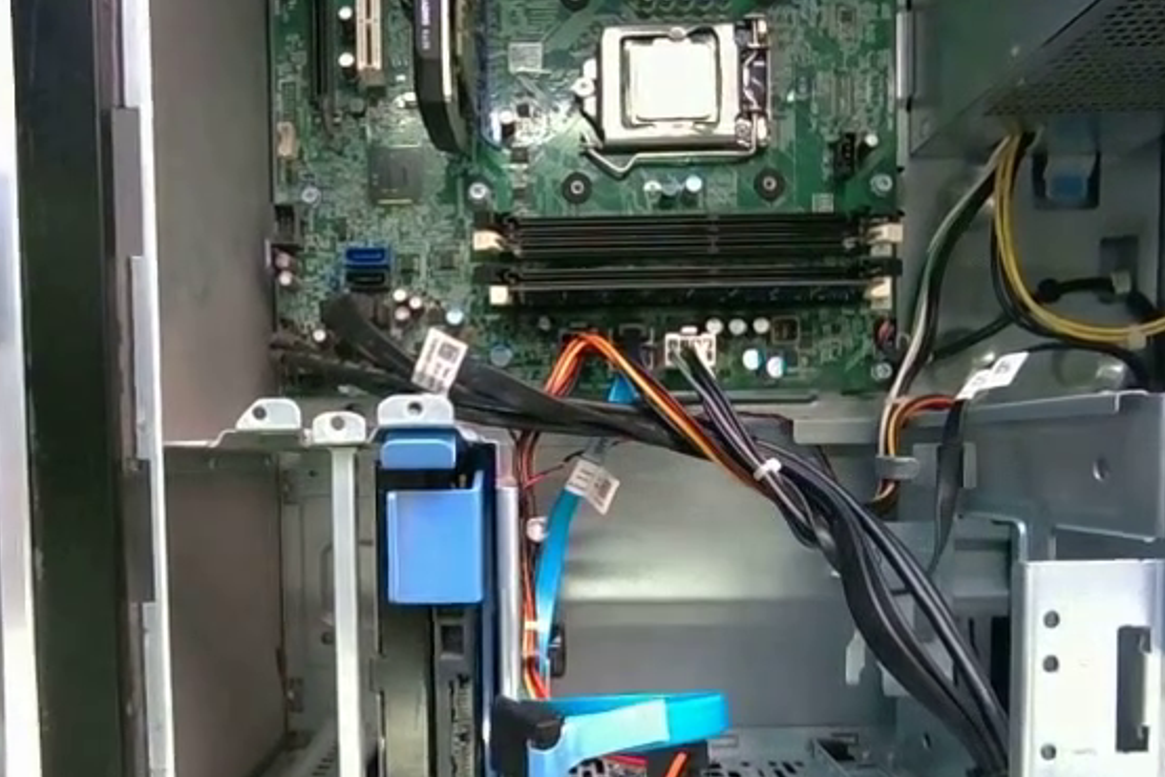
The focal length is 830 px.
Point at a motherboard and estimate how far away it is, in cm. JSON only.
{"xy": [651, 166], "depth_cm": 32.2}
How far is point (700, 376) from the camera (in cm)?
28.6
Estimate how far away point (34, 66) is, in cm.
17.2
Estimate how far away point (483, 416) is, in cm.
27.1
